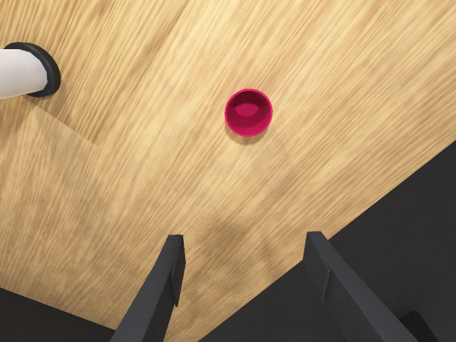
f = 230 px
1. Given the gripper's current pointing direction, how far ahead of the fingertips is the spot at pixel x=258, y=120, in cm? Return JSON.
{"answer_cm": 31.0}
2. Looking at the gripper, is the cup off to its left or its right? Return JSON.
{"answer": "right"}
3. alignment move for the spot at pixel x=258, y=120, in cm? Return JSON. Count left and down as positive.
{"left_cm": -5.4, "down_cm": -1.0}
4. Does aligning the hand with the spot at pixel x=388, y=21 involve moving right? Return JSON.
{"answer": true}
5. What vertical correction in the tool frame aligns the tool tip with the cup, in cm? Return JSON. Use signs: + is down.
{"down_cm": -1.9}
